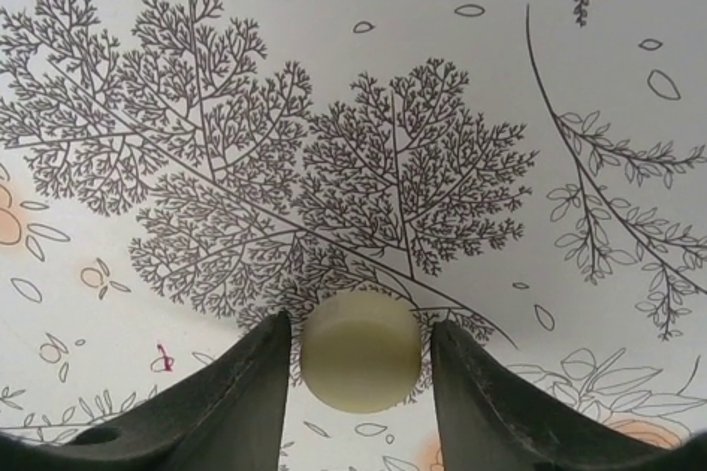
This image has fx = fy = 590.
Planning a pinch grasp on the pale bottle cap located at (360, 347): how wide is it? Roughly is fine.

approx. 29 mm

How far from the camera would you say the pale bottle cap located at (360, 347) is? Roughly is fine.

approx. 140 mm

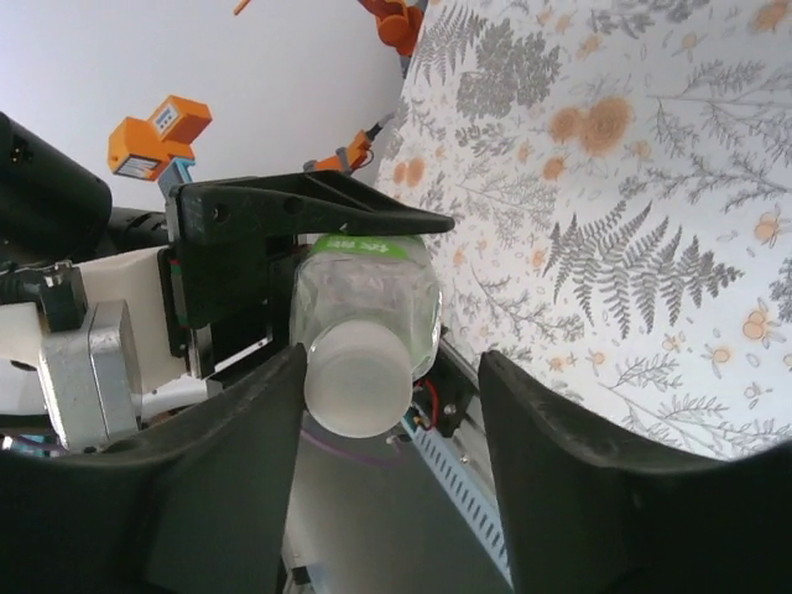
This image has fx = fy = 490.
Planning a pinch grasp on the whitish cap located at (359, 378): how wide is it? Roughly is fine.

approx. 30 mm

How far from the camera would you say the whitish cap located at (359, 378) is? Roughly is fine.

approx. 138 mm

